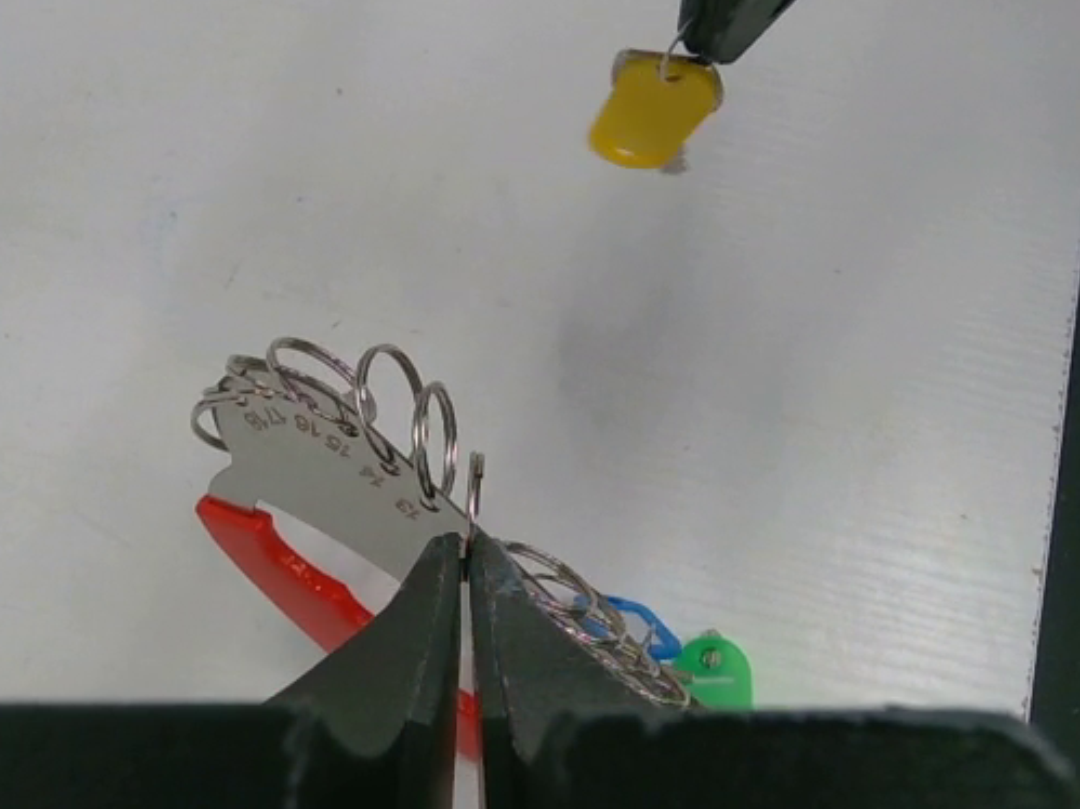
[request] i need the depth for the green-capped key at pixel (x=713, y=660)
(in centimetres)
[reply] 22.9 centimetres
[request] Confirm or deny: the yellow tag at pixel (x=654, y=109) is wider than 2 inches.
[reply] No
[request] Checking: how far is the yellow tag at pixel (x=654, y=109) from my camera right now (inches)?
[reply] 7.5 inches
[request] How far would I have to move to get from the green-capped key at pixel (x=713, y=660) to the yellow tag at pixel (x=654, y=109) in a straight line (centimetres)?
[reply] 14.1 centimetres
